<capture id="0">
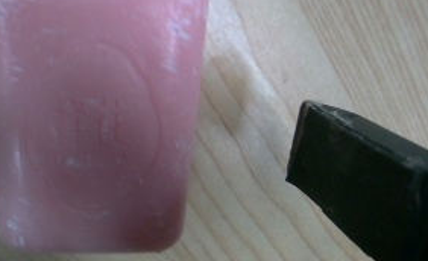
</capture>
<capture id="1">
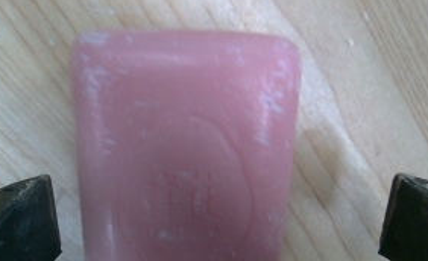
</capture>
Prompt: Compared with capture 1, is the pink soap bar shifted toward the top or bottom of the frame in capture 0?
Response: Top.

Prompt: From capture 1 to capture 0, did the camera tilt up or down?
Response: Down.

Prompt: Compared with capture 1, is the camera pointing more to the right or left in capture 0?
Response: Right.

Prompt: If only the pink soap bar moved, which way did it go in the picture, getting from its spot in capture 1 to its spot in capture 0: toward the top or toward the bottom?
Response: Toward the top.

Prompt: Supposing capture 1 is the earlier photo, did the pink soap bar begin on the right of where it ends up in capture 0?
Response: Yes.

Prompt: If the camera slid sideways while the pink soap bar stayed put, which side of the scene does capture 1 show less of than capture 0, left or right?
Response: Right.

